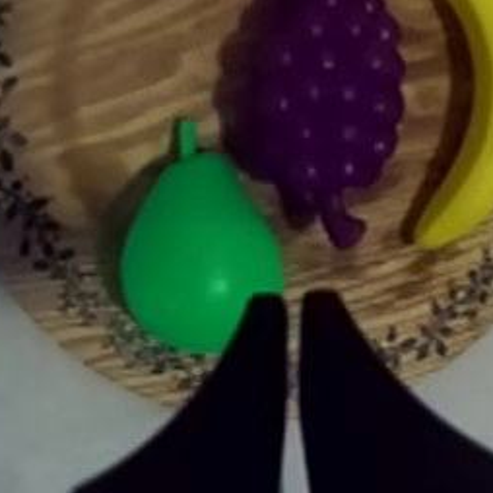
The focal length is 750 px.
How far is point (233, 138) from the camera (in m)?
0.348
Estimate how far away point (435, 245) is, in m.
0.364
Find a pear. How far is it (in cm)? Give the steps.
Position in the image: (195, 247)
Edge pixels: (125, 300), (249, 194)
Size in pixels = √((249 - 125)² + (300 - 194)²) = 163 px
True size ≈ 6.7 cm
Distance from the camera = focal length · true size / size in pixels = 750 · 6.7 / 163 = 30.8 cm
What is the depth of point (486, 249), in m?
0.390
